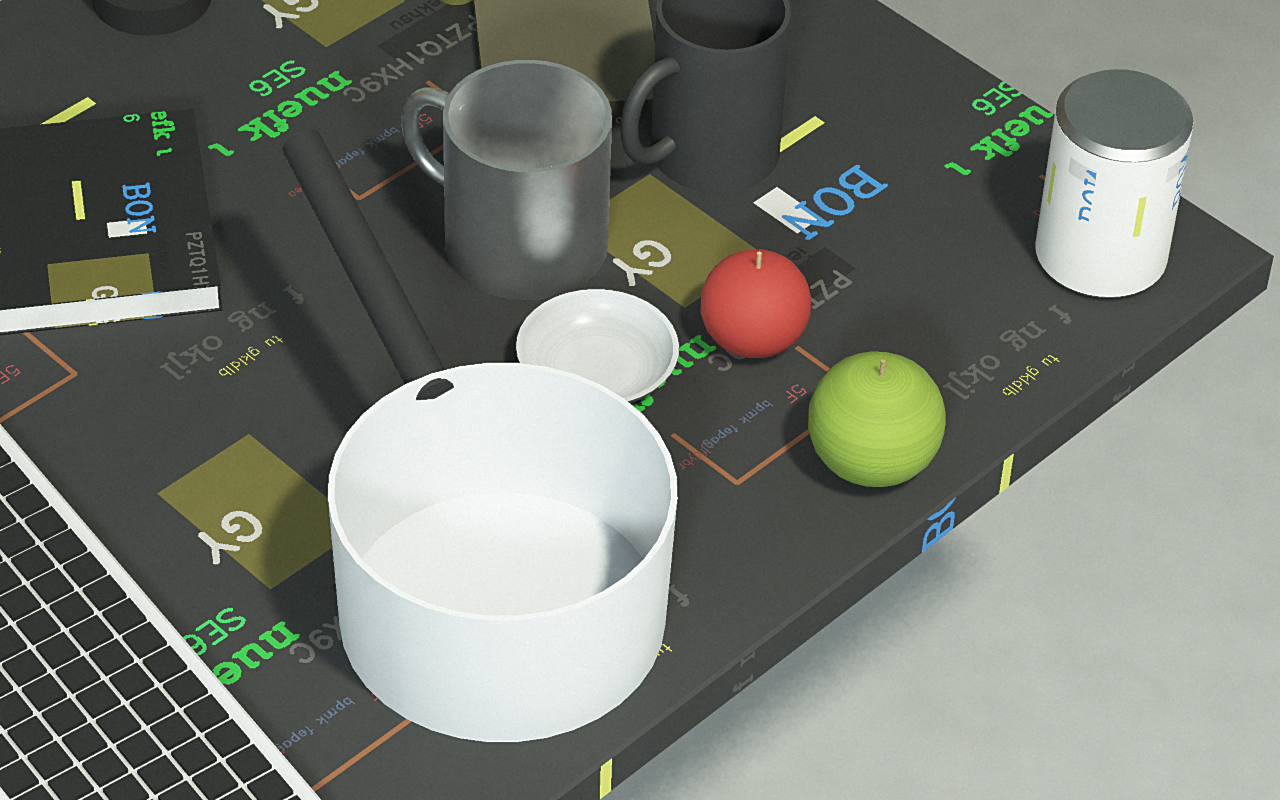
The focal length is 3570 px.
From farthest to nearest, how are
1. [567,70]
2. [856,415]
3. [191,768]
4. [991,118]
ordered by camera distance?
[991,118], [567,70], [856,415], [191,768]

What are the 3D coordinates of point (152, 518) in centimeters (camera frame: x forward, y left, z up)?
(184.3, 25.2, -6.1)

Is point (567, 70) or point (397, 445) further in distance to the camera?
point (567, 70)

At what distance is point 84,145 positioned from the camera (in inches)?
79.10

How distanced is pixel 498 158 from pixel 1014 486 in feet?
2.744

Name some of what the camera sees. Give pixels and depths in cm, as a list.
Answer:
- mug (713, 93): 197.3 cm

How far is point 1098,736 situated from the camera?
2.558m

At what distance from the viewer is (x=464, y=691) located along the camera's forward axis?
1.720m

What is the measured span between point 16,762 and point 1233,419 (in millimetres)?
1324

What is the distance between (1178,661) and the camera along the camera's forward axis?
8.559 ft

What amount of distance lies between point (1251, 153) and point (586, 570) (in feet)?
4.353

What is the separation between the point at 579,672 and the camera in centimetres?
172.2

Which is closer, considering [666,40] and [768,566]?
[768,566]

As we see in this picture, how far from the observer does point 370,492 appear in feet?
5.914

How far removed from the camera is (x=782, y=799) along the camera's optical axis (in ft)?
8.237

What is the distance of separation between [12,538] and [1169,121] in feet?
2.131

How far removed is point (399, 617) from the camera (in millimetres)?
1699

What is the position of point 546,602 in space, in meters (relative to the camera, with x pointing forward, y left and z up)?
(1.806, 0.047, -0.102)
